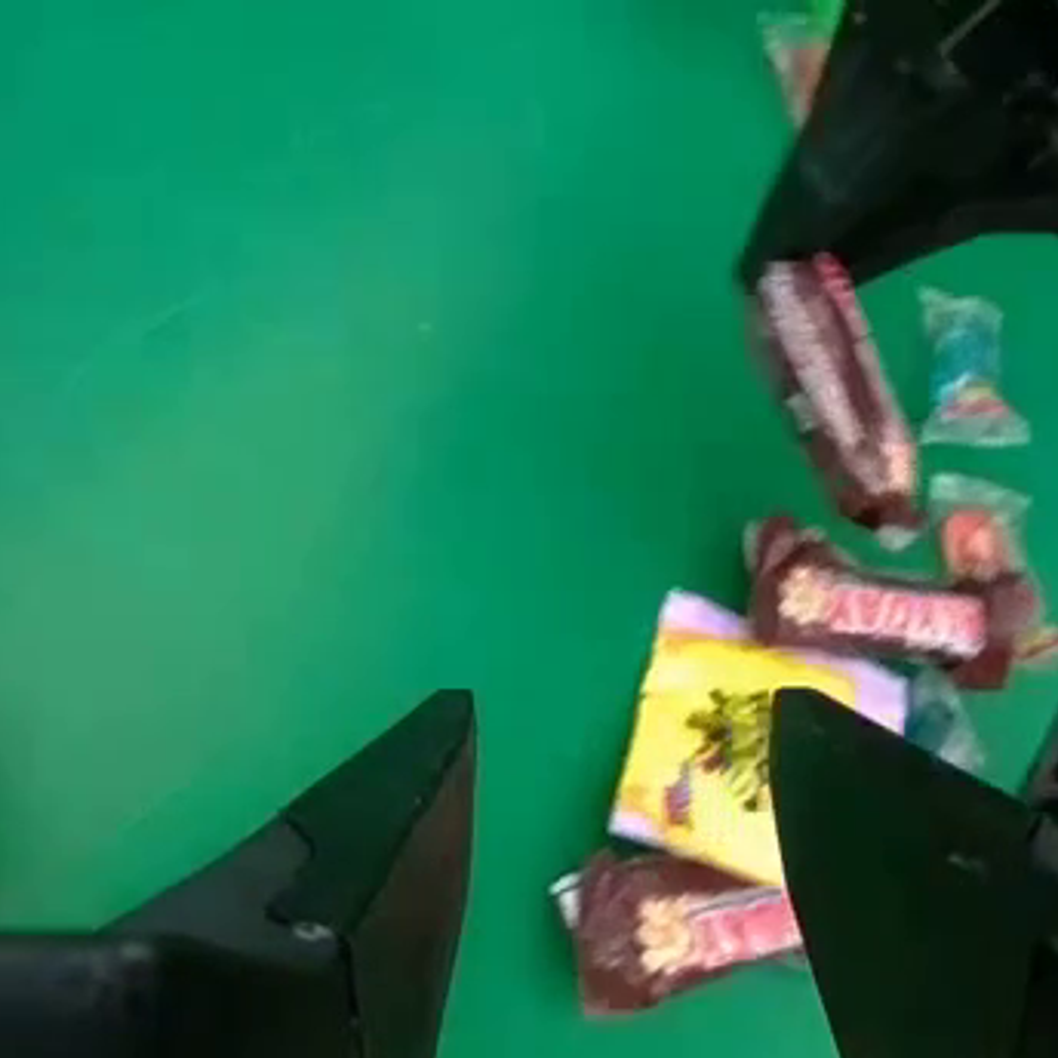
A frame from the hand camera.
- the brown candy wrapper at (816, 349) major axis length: 3 inches
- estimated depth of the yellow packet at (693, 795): 11 inches
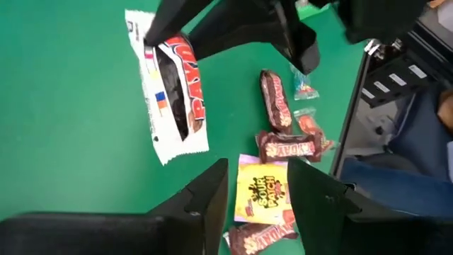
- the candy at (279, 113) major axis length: 4 inches
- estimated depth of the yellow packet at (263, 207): 10 inches
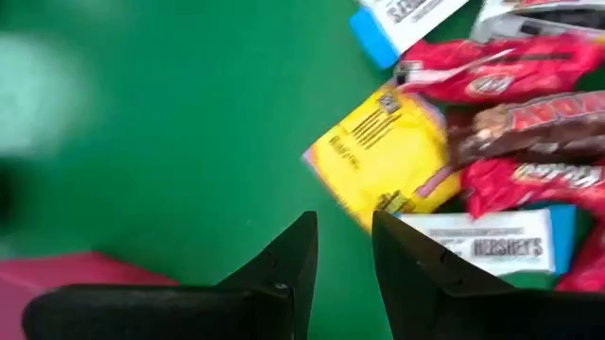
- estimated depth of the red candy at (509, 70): 6 inches
